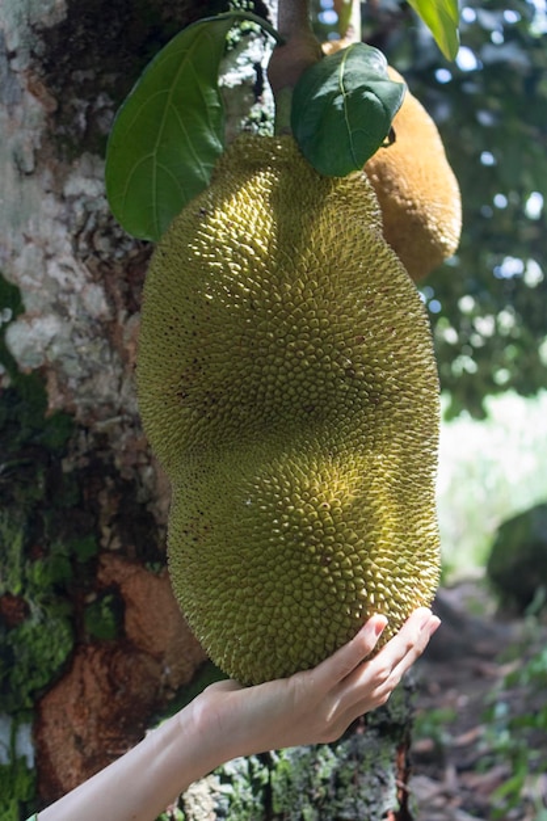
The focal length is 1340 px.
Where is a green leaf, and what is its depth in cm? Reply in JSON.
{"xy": [171, 127], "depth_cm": 95.4}
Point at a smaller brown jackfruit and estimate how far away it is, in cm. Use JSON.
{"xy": [415, 186], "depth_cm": 102.2}
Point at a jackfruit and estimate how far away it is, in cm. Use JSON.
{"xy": [290, 415], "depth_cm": 84.5}
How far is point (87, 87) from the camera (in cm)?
98.0
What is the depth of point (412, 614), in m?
0.803
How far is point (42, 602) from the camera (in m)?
0.951
